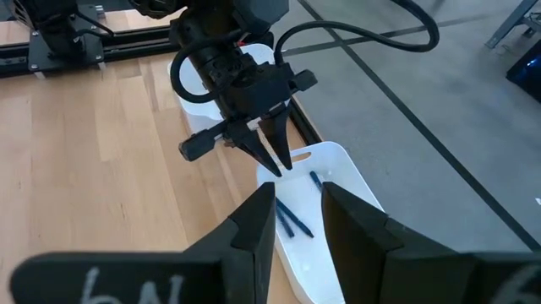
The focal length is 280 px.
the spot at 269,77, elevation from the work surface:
22.0 centimetres
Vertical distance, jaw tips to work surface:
29.7 centimetres
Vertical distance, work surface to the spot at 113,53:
1.6 centimetres
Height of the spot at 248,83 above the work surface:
21.3 centimetres
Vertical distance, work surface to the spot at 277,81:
21.5 centimetres
